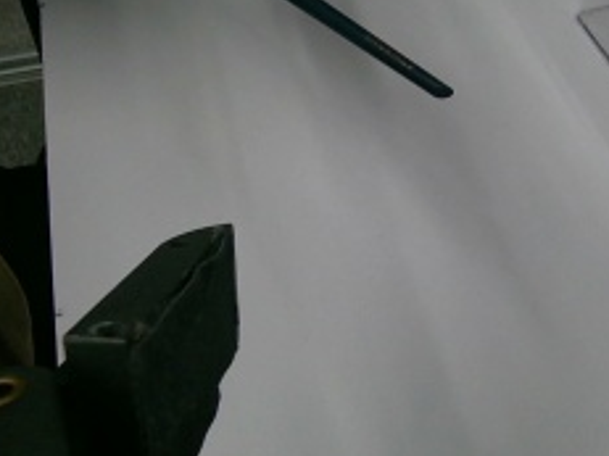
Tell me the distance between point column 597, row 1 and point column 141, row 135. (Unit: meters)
0.26
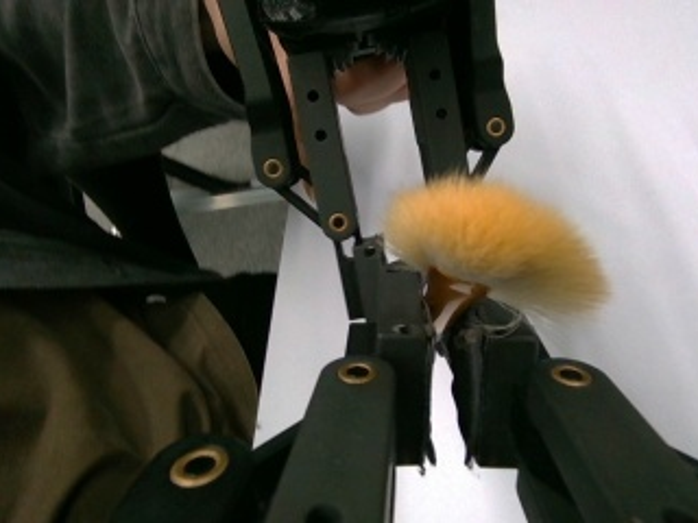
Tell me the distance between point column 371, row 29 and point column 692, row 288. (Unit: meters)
0.21
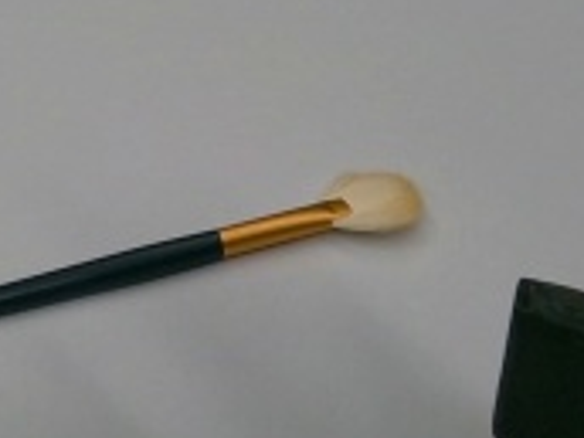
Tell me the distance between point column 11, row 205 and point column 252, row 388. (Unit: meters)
0.08
